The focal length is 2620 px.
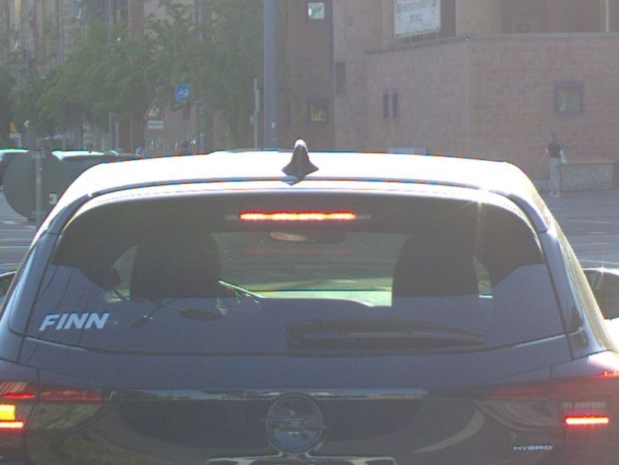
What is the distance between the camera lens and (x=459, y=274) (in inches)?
225

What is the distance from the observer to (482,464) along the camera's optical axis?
5.31m

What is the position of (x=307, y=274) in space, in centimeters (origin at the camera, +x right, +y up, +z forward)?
(-1, -9, 570)

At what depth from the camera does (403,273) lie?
565 cm

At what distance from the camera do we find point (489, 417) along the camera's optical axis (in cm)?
532

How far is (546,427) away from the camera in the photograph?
545 centimetres

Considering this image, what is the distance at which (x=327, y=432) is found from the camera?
5.29 m

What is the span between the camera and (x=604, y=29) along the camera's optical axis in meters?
74.1

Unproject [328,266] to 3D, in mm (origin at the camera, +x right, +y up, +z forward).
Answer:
(42, -75, 5690)

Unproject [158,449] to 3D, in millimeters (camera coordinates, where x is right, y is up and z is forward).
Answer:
(-305, -437, 5370)

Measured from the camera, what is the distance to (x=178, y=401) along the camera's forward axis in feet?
17.4

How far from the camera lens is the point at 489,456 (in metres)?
5.34
